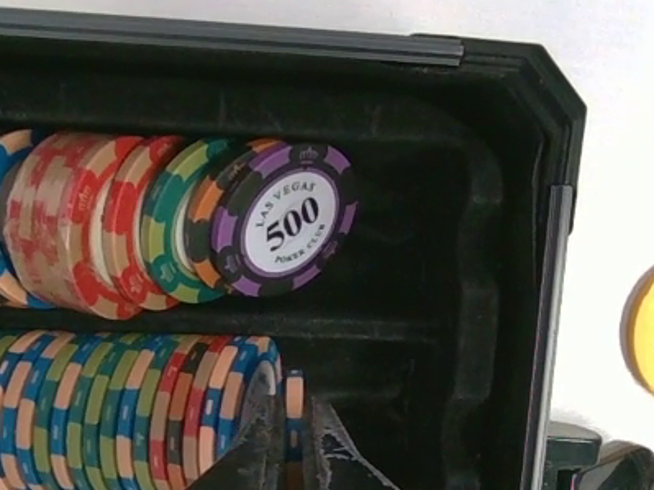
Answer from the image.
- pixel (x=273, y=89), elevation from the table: 0.04 m
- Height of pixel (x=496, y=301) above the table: 0.04 m
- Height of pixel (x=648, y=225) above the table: 0.00 m
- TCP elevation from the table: 0.05 m
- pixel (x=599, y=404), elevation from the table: 0.00 m
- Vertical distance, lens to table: 0.19 m
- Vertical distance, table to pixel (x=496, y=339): 0.04 m
